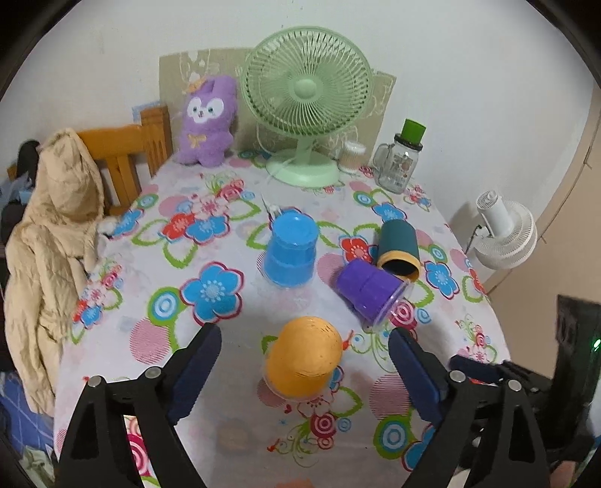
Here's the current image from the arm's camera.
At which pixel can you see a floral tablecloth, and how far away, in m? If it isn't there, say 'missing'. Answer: column 179, row 337, 0.23m
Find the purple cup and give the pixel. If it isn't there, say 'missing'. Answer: column 370, row 291
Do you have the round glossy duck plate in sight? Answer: No.
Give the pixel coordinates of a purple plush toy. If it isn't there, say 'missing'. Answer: column 207, row 120
